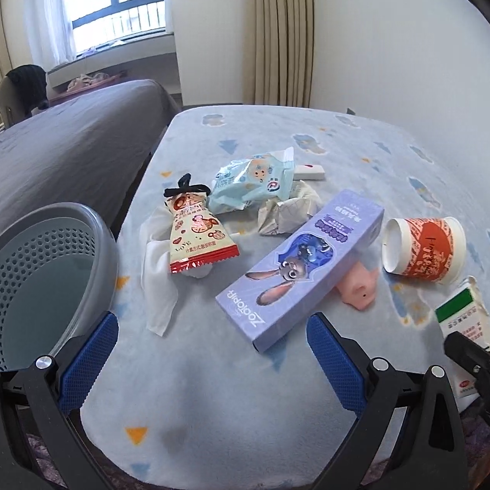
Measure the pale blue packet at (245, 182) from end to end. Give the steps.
Physical span ≈ 8.5 cm
Edges: (211, 190), (294, 172)
Span in pixels = √((294 − 211)² + (190 − 172)²) = 85 px
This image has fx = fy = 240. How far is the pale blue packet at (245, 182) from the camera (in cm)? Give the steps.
Depth = focal length × physical span ÷ span in pixels = 240 × 8.5 ÷ 85 = 24.0 cm
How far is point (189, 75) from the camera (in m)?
1.55
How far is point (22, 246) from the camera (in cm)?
28.0
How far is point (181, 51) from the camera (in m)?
1.39
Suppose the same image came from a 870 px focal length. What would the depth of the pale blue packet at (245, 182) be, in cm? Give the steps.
Depth = focal length × physical span ÷ span in pixels = 870 × 8.5 ÷ 85 = 87.0 cm
